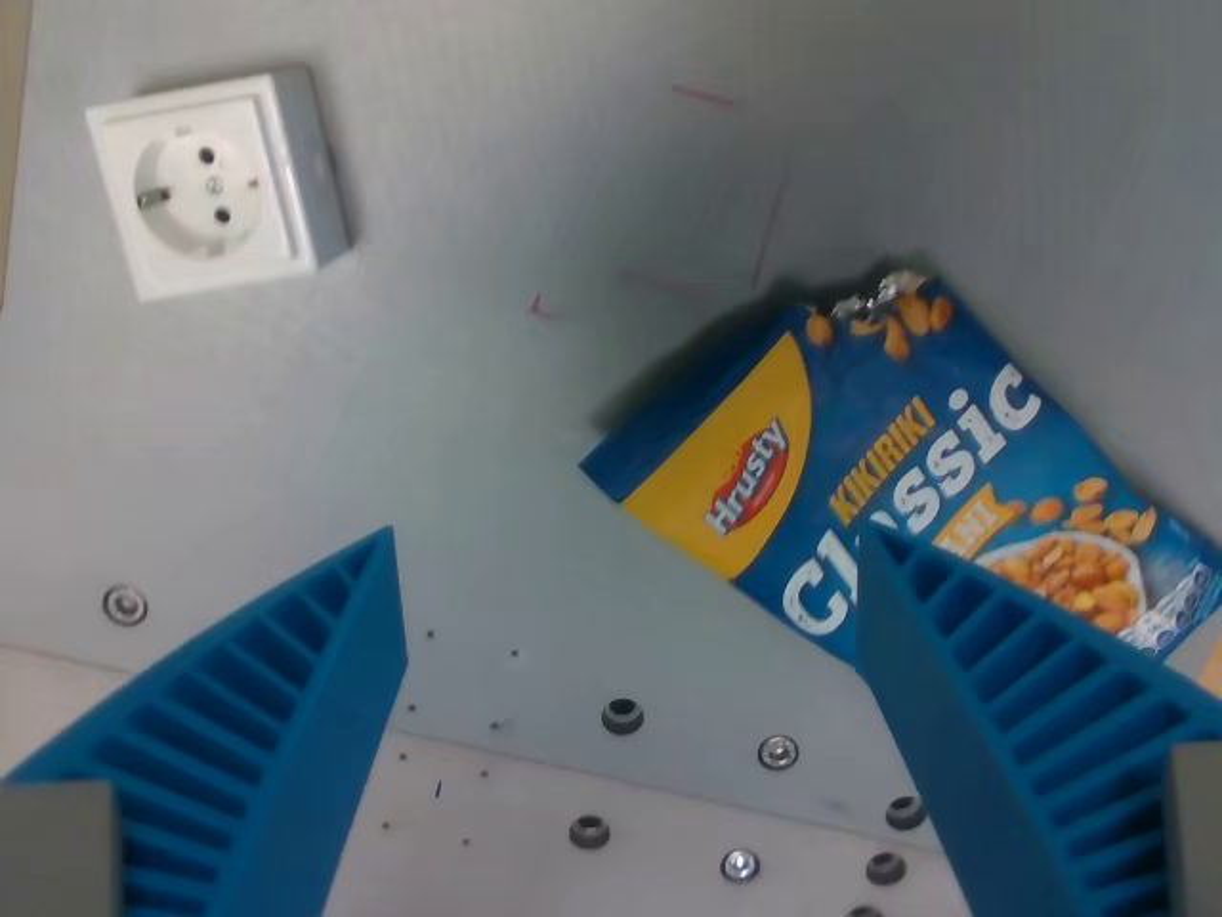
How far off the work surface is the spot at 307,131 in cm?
1.6 cm
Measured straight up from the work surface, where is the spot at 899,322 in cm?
3.4 cm
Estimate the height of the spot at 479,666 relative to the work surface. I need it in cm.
0.0 cm
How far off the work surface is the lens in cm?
42.6 cm
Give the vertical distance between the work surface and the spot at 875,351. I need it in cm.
3.3 cm
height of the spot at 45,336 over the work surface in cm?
0.0 cm
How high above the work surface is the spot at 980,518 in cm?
3.7 cm
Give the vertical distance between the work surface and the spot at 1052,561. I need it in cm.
3.4 cm
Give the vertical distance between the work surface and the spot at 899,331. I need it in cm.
3.5 cm
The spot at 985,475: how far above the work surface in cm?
3.8 cm
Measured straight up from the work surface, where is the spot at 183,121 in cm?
4.2 cm
